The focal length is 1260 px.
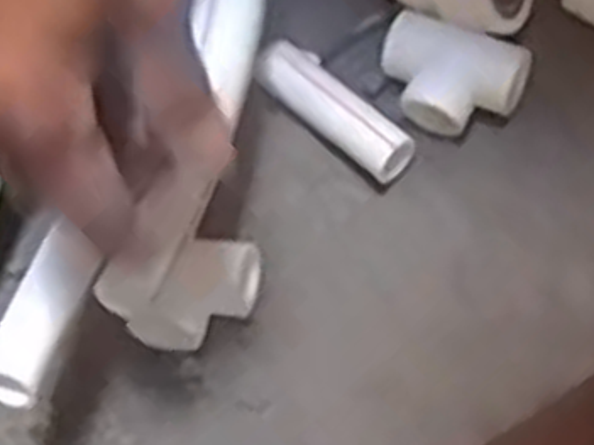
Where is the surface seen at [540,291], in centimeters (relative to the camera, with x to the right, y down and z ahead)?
(9.5, 2.7, 48.5)

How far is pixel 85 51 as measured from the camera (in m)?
0.308

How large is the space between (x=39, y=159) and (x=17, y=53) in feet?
0.091

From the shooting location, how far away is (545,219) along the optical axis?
19.32 inches

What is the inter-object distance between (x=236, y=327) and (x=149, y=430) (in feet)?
0.163

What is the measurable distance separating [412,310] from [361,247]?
0.031 metres

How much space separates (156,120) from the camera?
338 mm

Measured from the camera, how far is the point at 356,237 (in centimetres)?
49.4

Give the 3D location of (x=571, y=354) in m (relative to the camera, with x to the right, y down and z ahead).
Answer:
(0.105, 0.051, 0.477)

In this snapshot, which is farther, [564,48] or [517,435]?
[564,48]

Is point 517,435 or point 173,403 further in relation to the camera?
point 173,403

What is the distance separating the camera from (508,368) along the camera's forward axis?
0.479 m

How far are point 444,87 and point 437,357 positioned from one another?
0.104 metres

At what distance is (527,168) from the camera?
496 millimetres

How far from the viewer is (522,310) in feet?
1.588

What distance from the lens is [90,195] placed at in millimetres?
328

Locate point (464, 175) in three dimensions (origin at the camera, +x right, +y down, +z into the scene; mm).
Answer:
(66, -19, 497)

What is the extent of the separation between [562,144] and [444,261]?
67mm

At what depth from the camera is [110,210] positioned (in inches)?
13.35

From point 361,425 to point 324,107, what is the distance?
12.6 centimetres
